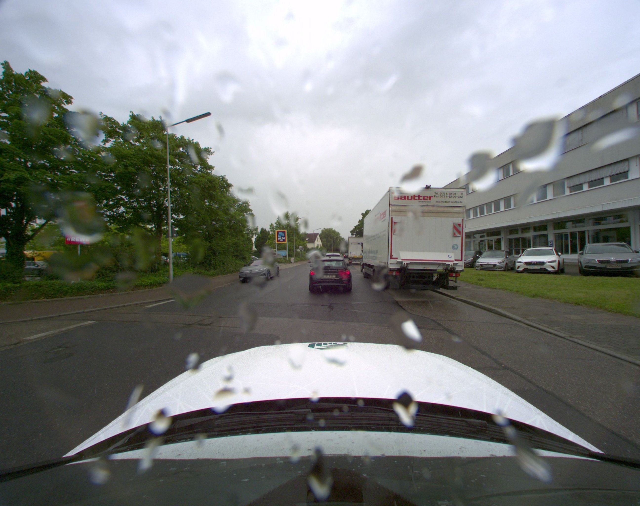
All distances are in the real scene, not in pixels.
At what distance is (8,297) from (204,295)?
6.52 m

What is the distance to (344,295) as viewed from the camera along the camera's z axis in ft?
30.1

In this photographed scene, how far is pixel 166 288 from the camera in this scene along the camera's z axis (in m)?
12.2

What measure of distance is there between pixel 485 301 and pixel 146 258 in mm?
16125

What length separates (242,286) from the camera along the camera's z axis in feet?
41.4

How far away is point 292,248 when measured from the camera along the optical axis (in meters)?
52.6

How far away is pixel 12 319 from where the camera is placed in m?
6.59

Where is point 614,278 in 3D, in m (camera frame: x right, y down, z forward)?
(11.62, 1.05, 9.58)

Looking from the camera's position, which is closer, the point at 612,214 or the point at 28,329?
the point at 28,329

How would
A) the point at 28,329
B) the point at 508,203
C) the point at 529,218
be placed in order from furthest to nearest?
the point at 508,203 → the point at 529,218 → the point at 28,329

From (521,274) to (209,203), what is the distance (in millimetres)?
22526

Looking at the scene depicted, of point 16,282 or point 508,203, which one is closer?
point 16,282

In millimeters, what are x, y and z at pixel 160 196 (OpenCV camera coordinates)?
(-8868, -2967, 12953)

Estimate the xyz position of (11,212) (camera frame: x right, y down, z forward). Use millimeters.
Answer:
(-15446, -1916, 11810)

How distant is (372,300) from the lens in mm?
8112

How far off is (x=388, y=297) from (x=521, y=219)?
22.6 m

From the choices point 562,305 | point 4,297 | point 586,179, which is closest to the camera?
point 562,305

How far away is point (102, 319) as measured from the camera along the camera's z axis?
241 inches

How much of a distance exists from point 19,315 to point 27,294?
8.94 feet

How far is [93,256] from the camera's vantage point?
11.2 meters

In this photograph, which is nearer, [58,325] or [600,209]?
[58,325]

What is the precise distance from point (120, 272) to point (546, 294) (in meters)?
17.0

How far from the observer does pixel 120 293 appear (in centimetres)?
1041
